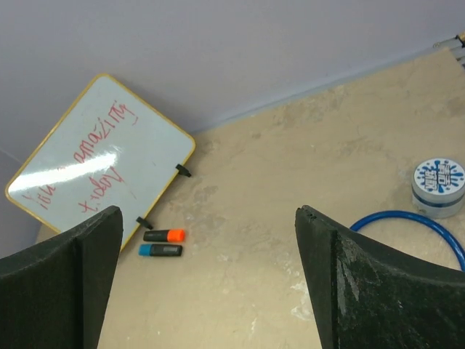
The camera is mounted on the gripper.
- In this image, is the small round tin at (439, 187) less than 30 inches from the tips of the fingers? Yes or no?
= yes
